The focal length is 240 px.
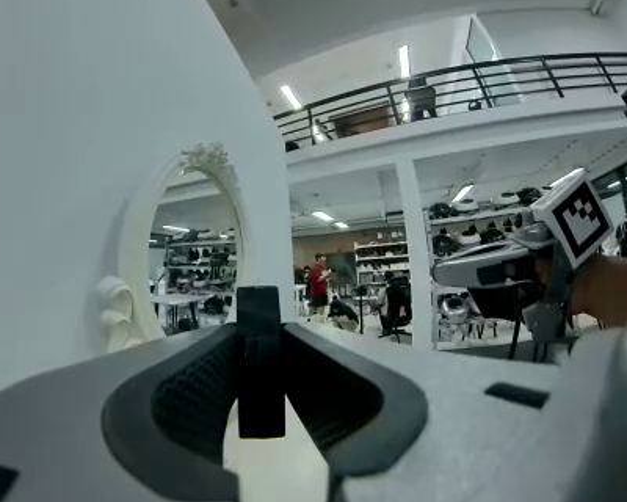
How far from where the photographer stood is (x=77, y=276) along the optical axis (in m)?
0.327

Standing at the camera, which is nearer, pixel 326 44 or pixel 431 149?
pixel 431 149

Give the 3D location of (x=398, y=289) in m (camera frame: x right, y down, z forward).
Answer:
(1.211, 0.552, 3.438)

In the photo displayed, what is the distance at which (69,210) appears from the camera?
30.6 cm

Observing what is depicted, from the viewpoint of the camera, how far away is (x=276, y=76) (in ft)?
13.227

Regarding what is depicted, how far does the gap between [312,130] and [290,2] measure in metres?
2.425

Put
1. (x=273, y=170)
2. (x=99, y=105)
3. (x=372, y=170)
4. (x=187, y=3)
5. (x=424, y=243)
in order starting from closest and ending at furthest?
(x=99, y=105)
(x=187, y=3)
(x=273, y=170)
(x=424, y=243)
(x=372, y=170)

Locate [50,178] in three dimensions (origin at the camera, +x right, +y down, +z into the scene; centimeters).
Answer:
(-49.0, -12.2, 26.1)

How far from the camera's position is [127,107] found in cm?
41.0

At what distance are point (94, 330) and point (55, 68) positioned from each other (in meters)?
0.585

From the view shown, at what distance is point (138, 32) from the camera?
1.293ft

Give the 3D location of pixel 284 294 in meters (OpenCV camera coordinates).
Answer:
(-0.150, 0.234, 1.277)

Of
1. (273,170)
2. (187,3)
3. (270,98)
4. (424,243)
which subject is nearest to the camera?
(187,3)

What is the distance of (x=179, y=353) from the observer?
0.076 meters

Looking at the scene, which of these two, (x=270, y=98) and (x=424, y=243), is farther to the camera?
(x=270, y=98)

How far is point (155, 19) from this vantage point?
0.443 metres

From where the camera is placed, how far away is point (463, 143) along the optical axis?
2.757m

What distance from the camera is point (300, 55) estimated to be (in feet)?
11.974

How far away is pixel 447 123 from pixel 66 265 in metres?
3.706

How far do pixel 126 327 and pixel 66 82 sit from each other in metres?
0.556

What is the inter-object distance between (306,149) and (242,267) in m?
2.865

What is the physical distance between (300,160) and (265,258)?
8.473 ft

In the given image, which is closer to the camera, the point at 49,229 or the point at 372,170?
the point at 49,229
